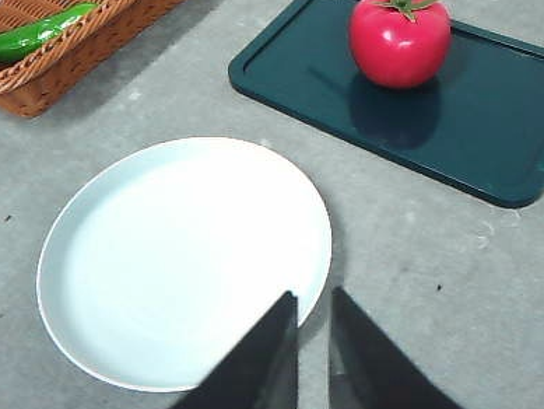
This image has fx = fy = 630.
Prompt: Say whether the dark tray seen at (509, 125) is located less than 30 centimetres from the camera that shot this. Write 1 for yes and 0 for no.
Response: 0

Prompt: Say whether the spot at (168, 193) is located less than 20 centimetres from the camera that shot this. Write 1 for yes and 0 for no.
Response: 0

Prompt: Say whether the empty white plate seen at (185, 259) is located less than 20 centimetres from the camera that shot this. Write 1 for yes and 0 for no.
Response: 0

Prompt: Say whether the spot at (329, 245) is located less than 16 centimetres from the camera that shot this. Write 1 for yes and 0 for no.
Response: 0

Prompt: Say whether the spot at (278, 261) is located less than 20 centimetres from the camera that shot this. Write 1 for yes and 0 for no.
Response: 0

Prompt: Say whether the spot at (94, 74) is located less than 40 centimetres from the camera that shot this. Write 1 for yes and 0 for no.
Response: 0

